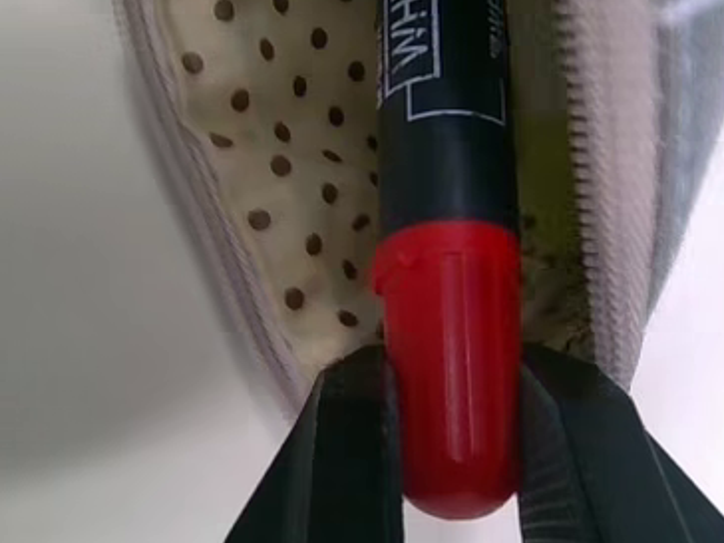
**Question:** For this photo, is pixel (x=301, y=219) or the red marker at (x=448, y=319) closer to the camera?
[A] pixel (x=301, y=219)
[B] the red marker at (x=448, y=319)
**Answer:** [B]

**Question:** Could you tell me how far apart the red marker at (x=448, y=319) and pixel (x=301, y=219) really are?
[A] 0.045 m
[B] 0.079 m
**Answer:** [A]

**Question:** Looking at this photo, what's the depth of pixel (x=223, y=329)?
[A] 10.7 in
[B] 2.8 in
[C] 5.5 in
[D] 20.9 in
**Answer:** [C]

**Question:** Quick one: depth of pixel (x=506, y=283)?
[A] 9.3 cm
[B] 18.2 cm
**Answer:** [A]

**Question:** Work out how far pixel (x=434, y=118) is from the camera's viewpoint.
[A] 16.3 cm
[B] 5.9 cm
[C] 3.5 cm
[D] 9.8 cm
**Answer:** [D]

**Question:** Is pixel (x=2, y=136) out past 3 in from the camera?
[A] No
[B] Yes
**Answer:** [B]

